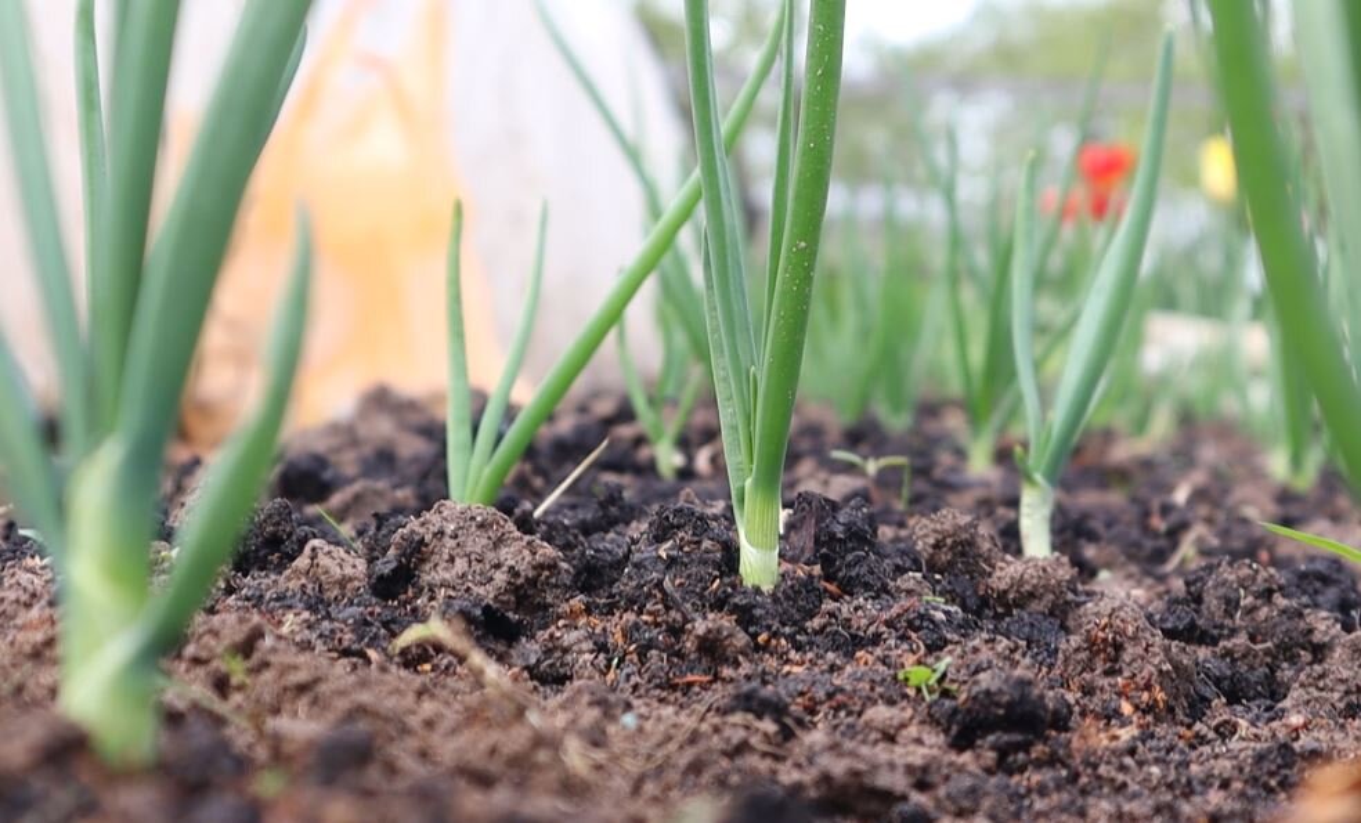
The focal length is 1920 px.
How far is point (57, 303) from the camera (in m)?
0.35
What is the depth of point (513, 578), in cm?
43.4
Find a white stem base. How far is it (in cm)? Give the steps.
Position in the image: (1036, 518)
Edge pixels: (1036, 480), (1036, 556)
Apparent span = 556 - 480 = 76 px
Actual span ≈ 2.1 cm
Depth = focal length × actual span / apparent span = 1920 × 2.1 / 76 = 53.1 cm
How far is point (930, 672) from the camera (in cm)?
41.5
